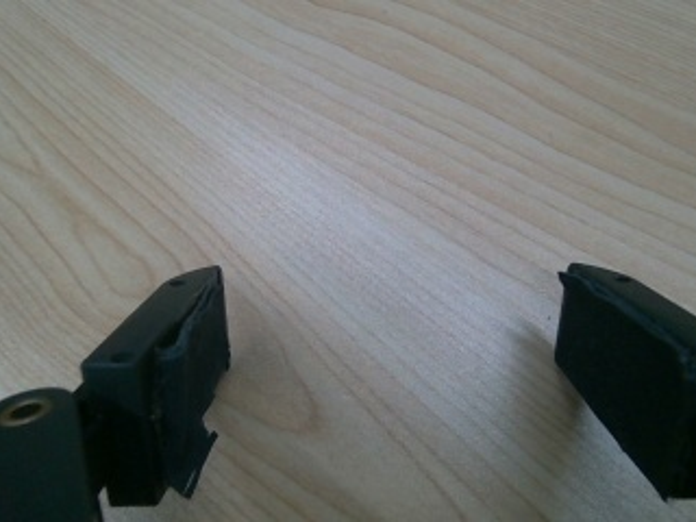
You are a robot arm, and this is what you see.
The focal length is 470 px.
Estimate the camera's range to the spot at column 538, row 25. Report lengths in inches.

The range from the camera to the spot at column 538, row 25 is 6.4 inches.

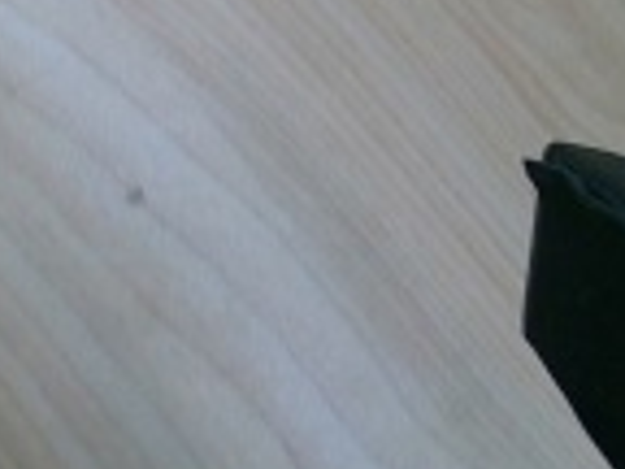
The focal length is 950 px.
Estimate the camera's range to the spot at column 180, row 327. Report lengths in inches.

The range from the camera to the spot at column 180, row 327 is 7.4 inches.

